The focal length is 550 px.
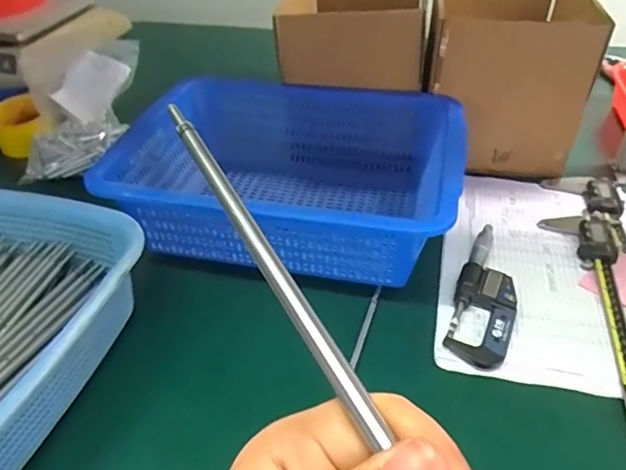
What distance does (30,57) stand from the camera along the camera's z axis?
771mm

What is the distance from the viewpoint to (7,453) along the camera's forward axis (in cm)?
36.9

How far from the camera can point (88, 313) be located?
0.410 meters

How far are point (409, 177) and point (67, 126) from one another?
0.455 m

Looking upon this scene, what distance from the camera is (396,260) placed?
20.42 inches

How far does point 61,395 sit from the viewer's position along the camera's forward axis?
419 mm

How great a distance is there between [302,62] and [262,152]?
0.124 metres

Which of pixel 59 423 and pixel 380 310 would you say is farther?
pixel 380 310

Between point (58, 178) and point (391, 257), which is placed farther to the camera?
point (58, 178)

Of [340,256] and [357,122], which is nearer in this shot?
[340,256]

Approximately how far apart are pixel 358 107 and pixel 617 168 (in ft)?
1.079

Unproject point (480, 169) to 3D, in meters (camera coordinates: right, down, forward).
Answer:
(0.210, -0.082, 0.698)

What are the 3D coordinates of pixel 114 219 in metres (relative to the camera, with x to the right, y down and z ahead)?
(-0.184, -0.014, 0.504)

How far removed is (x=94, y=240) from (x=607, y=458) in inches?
18.40

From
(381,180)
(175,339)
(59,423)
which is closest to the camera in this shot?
(59,423)

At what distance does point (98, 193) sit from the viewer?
1.636 ft

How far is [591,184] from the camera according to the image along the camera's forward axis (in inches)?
25.72

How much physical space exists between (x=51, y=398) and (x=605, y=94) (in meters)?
0.859

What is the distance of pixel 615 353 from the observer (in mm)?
475

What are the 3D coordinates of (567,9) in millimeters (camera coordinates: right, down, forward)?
(355, -315, 782)

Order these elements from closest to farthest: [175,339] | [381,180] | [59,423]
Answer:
[59,423] → [175,339] → [381,180]

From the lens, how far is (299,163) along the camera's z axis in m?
0.707

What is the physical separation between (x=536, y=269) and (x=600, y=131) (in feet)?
1.281
